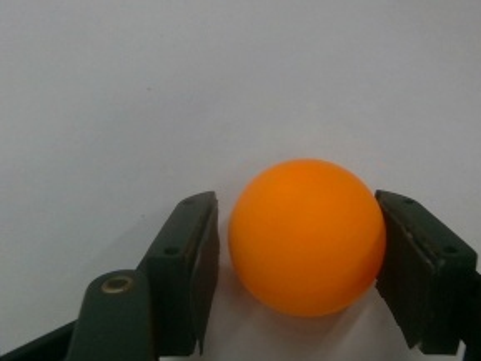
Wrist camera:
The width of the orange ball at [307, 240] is 3.2 centimeters.
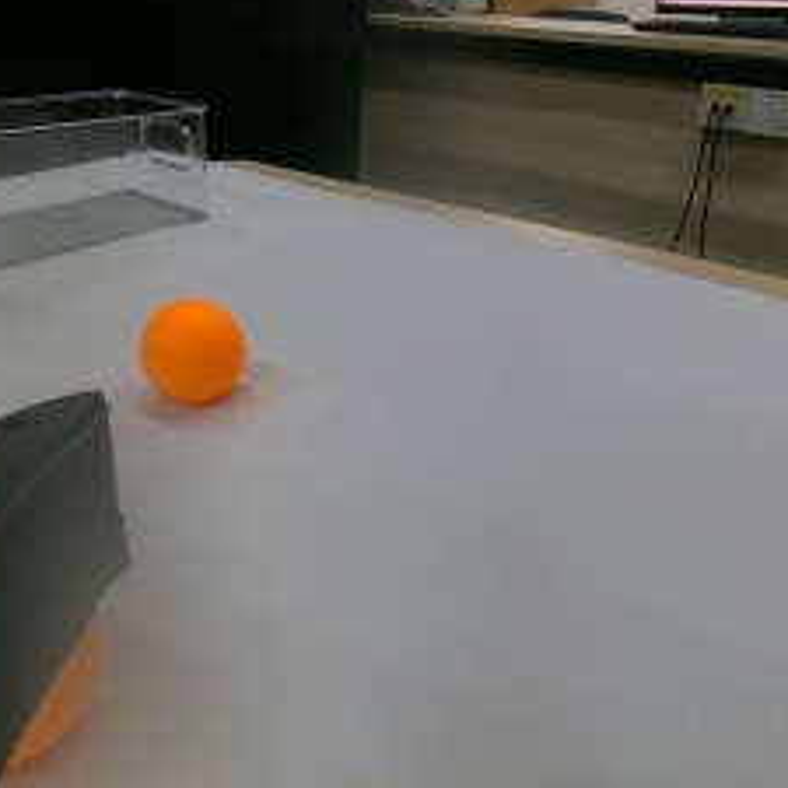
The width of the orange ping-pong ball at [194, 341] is 3.8 centimeters.
